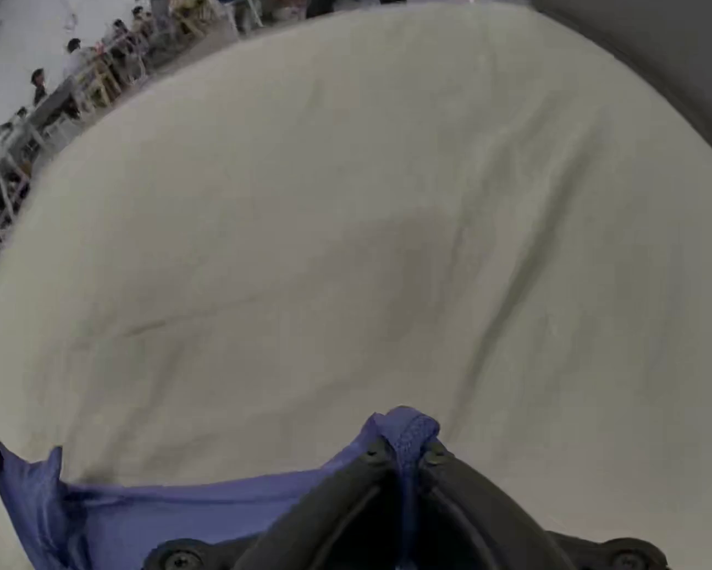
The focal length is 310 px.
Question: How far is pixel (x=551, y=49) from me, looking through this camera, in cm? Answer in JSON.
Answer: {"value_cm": 44.2}

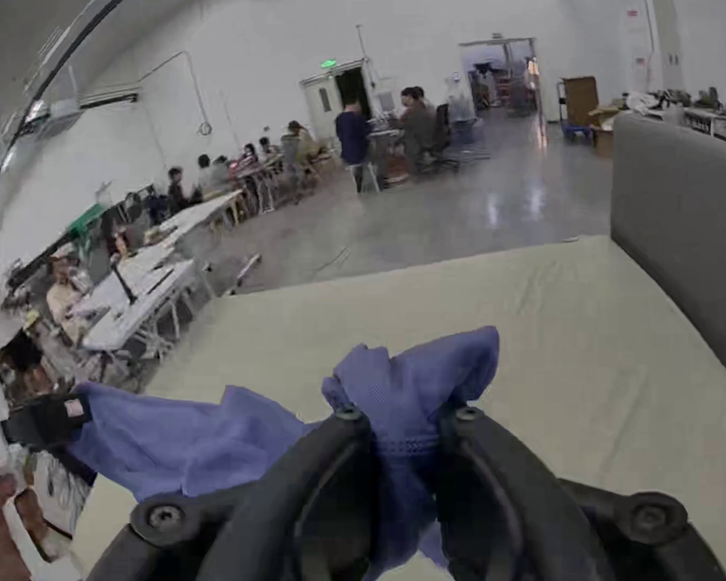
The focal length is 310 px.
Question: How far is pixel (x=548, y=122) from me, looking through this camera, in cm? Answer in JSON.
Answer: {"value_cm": 522.3}

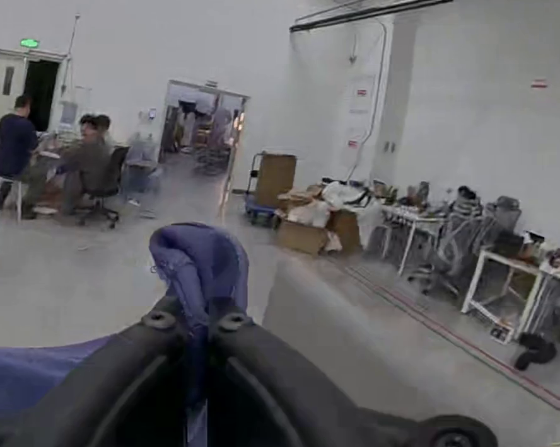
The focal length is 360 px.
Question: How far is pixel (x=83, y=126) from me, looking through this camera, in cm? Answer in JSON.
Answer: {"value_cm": 349.9}

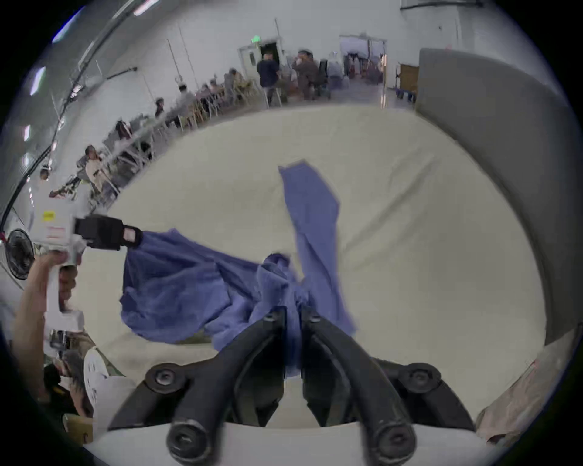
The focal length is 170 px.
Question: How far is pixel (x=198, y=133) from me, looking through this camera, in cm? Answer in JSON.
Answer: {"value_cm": 105.1}

